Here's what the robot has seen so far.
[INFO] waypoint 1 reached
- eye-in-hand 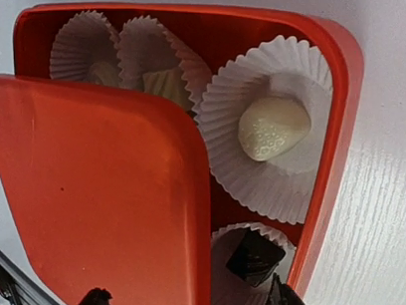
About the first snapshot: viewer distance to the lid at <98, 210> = 0.154 meters.
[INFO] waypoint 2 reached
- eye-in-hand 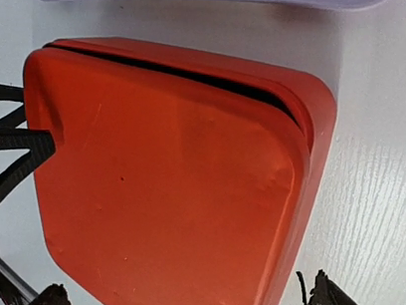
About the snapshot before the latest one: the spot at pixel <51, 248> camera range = 0.211 meters.
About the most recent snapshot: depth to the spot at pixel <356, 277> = 0.188 meters.
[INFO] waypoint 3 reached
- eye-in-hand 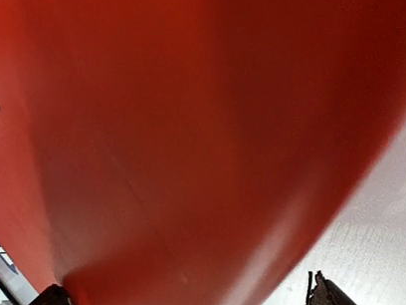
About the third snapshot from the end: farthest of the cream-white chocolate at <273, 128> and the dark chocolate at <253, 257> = The dark chocolate.
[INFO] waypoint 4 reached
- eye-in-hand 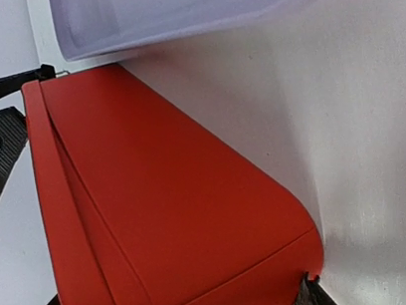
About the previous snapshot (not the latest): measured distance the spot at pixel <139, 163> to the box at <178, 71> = 0.022 meters.
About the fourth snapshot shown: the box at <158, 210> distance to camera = 0.099 meters.
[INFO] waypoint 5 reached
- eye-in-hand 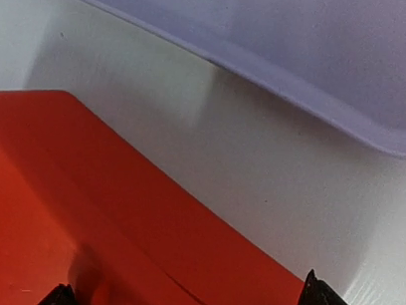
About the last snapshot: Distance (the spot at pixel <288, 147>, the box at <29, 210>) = 0.094 meters.
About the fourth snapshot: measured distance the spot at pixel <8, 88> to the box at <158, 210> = 0.173 meters.
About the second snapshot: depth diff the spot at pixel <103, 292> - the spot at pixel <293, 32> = 0.051 meters.
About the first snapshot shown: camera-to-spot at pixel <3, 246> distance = 0.472 meters.
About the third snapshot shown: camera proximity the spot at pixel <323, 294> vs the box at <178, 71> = The box at <178, 71>.
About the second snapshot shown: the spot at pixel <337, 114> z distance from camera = 0.171 meters.
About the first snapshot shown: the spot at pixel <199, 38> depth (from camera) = 0.175 meters.
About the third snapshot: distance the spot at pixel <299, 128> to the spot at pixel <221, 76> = 0.019 meters.
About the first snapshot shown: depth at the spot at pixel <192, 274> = 0.131 meters.
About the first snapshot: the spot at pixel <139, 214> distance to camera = 0.136 meters.
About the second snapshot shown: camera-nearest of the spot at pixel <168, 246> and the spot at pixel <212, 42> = The spot at pixel <168, 246>.
